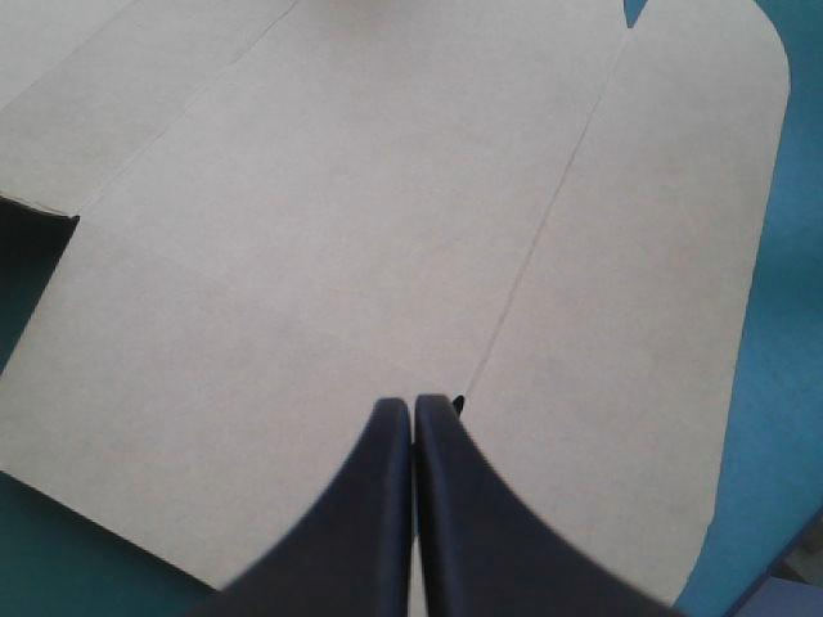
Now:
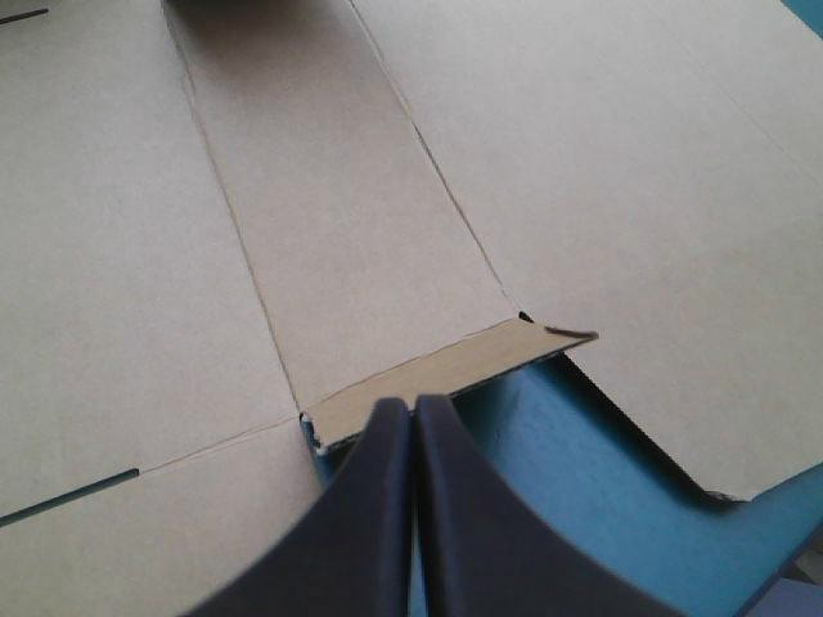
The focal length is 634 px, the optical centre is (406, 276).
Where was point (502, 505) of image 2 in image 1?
on the gripper
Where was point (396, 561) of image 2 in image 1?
on the gripper
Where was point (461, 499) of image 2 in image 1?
on the gripper
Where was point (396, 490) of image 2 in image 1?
on the gripper
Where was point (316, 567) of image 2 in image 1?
on the gripper
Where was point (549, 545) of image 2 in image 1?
on the gripper
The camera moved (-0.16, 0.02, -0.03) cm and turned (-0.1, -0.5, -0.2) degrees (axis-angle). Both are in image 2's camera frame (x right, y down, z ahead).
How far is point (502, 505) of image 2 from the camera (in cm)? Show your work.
Match in image 1: it moves with the camera, so can't triangulate
Depth ≈ 8.0 cm
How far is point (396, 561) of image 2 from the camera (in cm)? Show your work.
Match in image 1: it moves with the camera, so can't triangulate
Depth ≈ 6.8 cm
